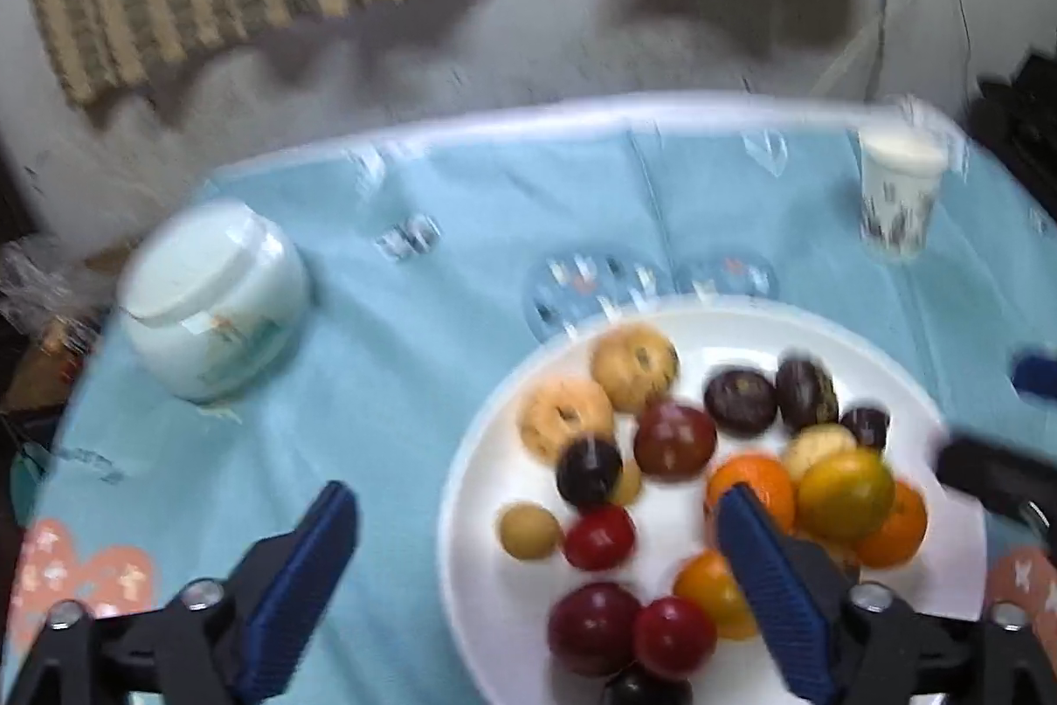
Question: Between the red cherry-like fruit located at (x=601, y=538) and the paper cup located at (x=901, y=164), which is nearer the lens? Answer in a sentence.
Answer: Comparing how far the paper cup located at (x=901, y=164) and the red cherry-like fruit located at (x=601, y=538) are from the camera, the nearer is the red cherry-like fruit.

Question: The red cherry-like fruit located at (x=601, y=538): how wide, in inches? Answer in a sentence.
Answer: Width-wise, the red cherry-like fruit located at (x=601, y=538) comes in at 1.2 in.

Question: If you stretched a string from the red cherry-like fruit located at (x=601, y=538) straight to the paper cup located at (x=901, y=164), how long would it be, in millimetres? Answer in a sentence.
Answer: The 3D distance between the red cherry-like fruit located at (x=601, y=538) and the paper cup located at (x=901, y=164) comes to 306 mm.

